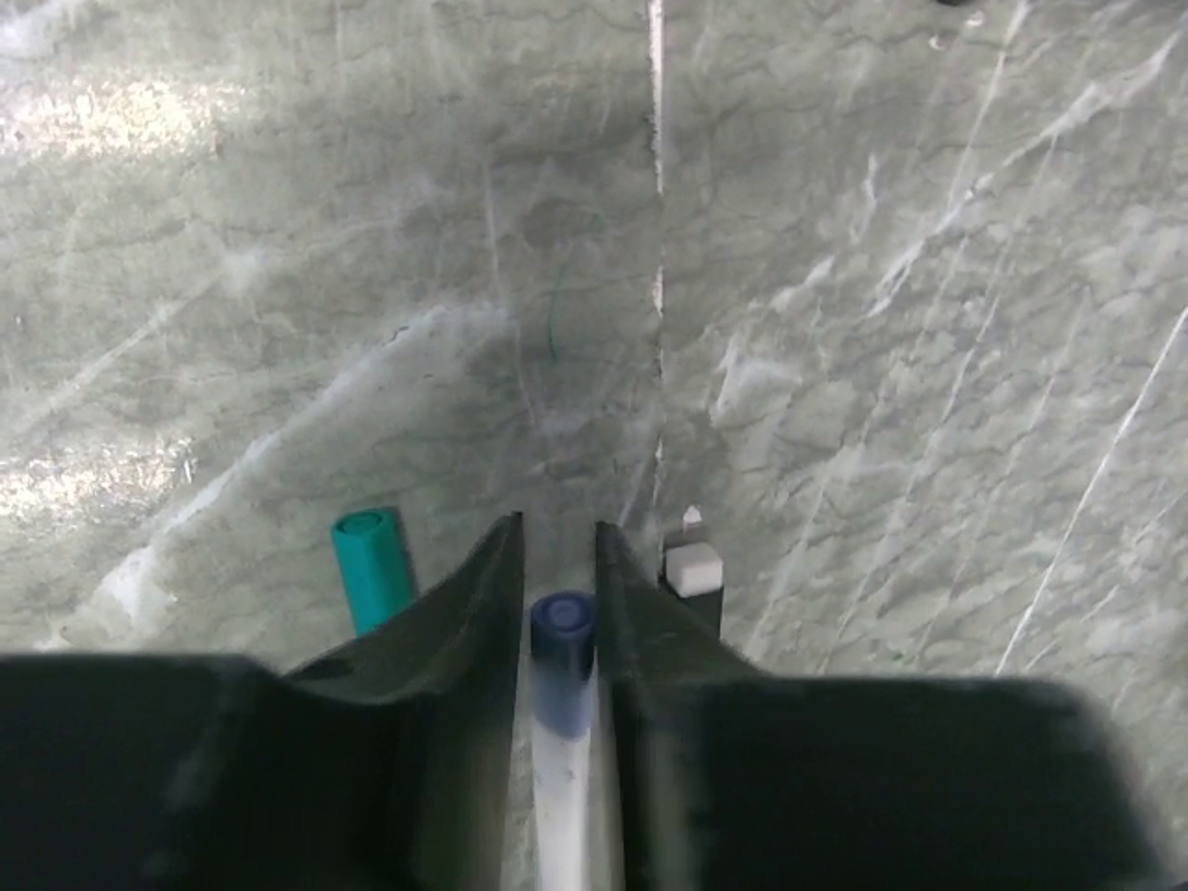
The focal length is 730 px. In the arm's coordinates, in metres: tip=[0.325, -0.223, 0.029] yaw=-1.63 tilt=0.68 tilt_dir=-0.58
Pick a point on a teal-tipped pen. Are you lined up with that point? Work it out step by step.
Teal-tipped pen: pixel (377, 580)
Where the gripper would land, going straight down: (538, 507)
Offset right in the image ≈ -0.037 m
Offset up in the image ≈ -0.008 m
Image right, in the arm's axes = (cos(yaw), sin(yaw)) = (cos(-1.63), sin(-1.63)) = (-0.059, -0.998)
Image up, in the arm's axes = (-sin(yaw), cos(yaw)) = (0.998, -0.059)
Move = offset right × image right + offset up × image up = -0.037 × (-0.059, -0.998) + (-0.008) × (0.998, -0.059) = (-0.006, 0.037) m
Goal = tip + move = (0.325, -0.223) + (-0.006, 0.037) = (0.319, -0.186) m
Length of the move = √((-0.006)² + 0.037²) = 0.037 m
Lined up (within 0.02 m)? 0.037 ≥ 0.02, so no
